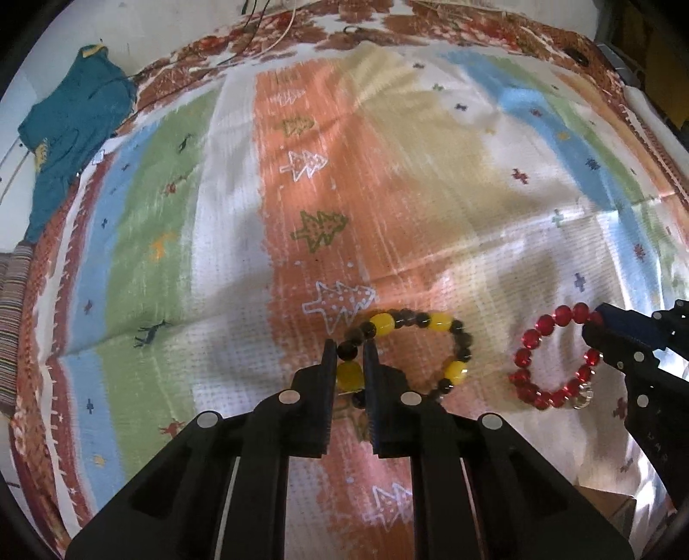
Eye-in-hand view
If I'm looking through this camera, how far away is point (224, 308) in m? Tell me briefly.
From the viewpoint of this photo, point (224, 308) is 0.159 m away.
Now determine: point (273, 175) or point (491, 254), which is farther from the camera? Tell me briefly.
In this photo, of point (273, 175) and point (491, 254), the more distant one is point (273, 175).
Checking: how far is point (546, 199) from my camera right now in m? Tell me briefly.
From where the picture was taken, point (546, 199) is about 0.177 m away.
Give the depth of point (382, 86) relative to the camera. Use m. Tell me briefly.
From the lens, point (382, 86) is about 0.258 m away.
